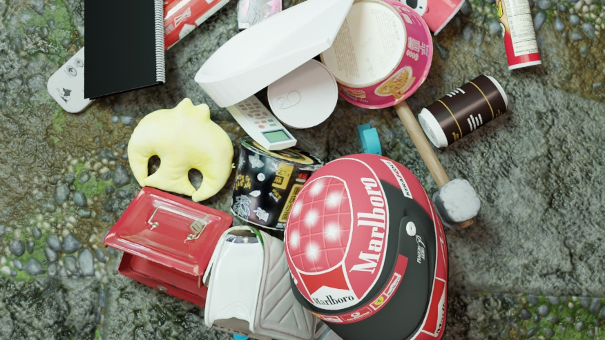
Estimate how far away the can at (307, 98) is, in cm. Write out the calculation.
Opposite edges: (274, 115), (334, 78)
Actual span across the view ≈ 10.7 cm
Span in the image = √((334 - 274)² + (115 - 78)²) = 70 px
Focal length ≈ 630 px
Distance = focal length · actual span / span in the image = 630 · 10.7 / 70 = 96.3 cm
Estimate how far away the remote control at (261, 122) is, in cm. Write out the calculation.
Opposite edges: (240, 102), (284, 149)
Actual span across the view ≈ 9.9 cm
Span in the image = √((284 - 240)² + (149 - 102)²) = 64 px
Distance = focal length · actual span / span in the image = 630 · 9.9 / 64 = 97.5 cm
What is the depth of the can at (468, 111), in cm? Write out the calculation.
Opposite edges: (425, 134), (502, 87)
Actual span across the view ≈ 14.4 cm
Span in the image = √((502 - 425)² + (134 - 87)²) = 90 px
Distance = focal length · actual span / span in the image = 630 · 14.4 / 90 = 100.8 cm
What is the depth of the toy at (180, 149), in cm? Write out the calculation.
Opposite edges: (127, 149), (233, 150)
Actual span across the view ≈ 16.7 cm
Span in the image = √((233 - 127)² + (150 - 149)²) = 106 px
Distance = focal length · actual span / span in the image = 630 · 16.7 / 106 = 99.3 cm
